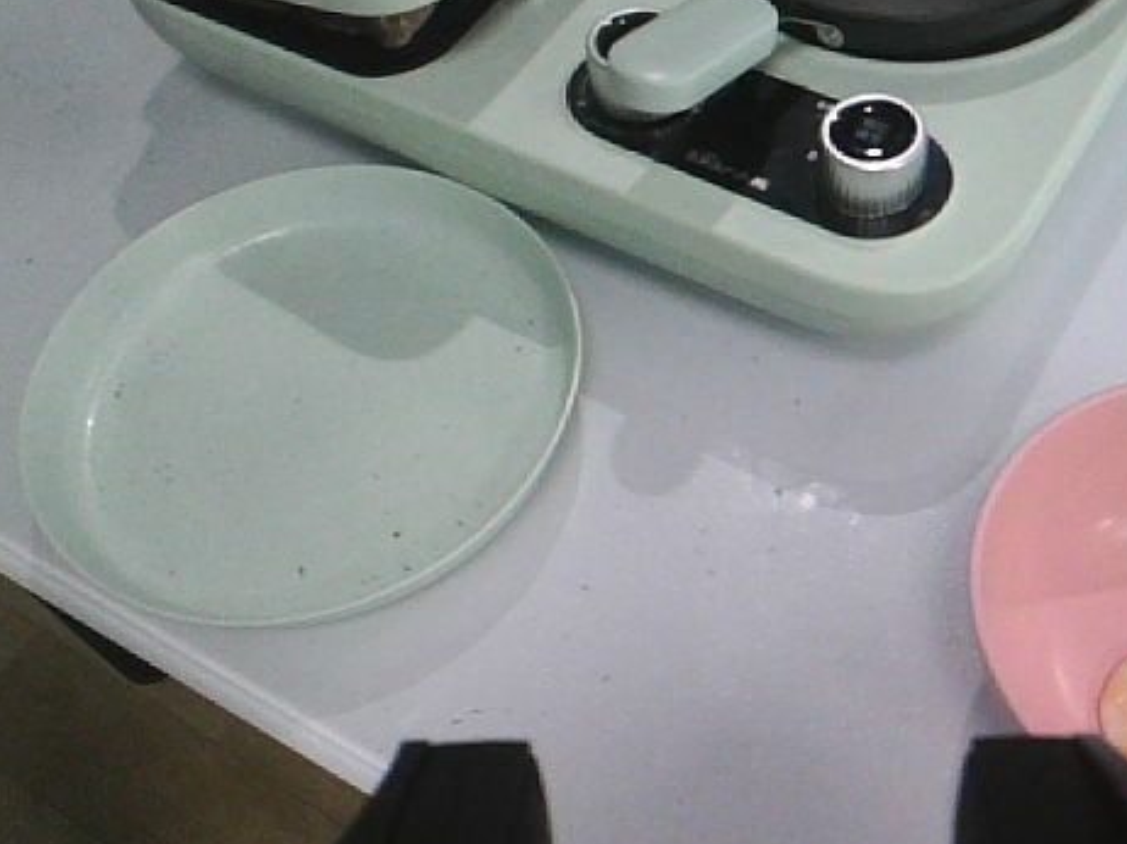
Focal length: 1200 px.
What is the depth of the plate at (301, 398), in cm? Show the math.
True span ≈ 18.3 cm
Edges: (22, 467), (578, 328)
Span in pixels = √((578 - 22)² + (467 - 328)²) = 573 px
Depth = focal length · true span / span in pixels = 1200 · 18.3 / 573 = 38.3 cm
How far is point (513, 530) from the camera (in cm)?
39.0
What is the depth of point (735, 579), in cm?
37.9
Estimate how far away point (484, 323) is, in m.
0.426
